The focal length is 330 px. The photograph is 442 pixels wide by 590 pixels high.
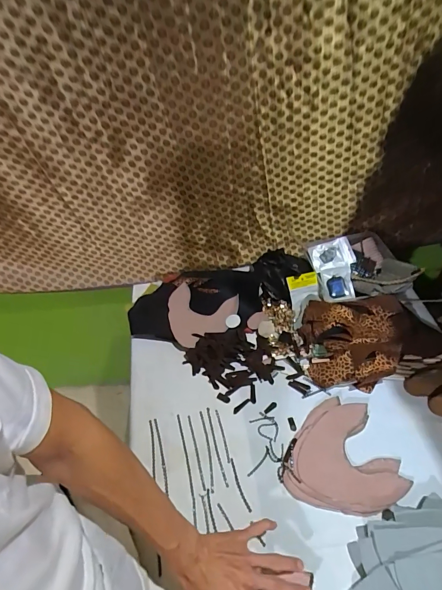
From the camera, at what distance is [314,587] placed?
0.48 meters

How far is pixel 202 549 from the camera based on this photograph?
1.484ft

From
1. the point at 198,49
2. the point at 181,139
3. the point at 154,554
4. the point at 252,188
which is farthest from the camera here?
the point at 252,188

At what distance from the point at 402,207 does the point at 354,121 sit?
11.96 inches

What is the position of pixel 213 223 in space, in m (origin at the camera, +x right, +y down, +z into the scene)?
(-0.019, -0.191, 0.893)

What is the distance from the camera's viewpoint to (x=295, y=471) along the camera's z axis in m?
0.59

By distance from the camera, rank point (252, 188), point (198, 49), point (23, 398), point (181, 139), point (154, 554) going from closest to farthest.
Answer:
point (23, 398)
point (154, 554)
point (198, 49)
point (181, 139)
point (252, 188)

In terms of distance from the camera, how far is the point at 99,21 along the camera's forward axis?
543 millimetres

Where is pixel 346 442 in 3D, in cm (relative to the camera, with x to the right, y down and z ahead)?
(22.9, 26.8, 60.9)

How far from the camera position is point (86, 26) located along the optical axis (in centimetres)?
54.7

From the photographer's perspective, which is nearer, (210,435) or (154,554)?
(154,554)

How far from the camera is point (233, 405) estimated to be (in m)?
0.67

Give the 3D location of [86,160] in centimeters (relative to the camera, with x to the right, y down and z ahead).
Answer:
(-29.4, -29.3, 73.3)

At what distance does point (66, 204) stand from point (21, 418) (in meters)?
0.64

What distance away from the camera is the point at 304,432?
0.62 metres

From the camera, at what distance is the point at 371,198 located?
86.4cm

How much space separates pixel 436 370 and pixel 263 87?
631 mm

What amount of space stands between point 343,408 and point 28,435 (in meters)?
0.55

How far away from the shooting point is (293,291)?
760 mm

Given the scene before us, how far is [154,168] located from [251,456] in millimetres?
640

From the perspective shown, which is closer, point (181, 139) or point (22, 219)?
point (181, 139)

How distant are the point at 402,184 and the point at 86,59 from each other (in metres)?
0.74

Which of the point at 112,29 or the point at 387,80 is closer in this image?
the point at 112,29
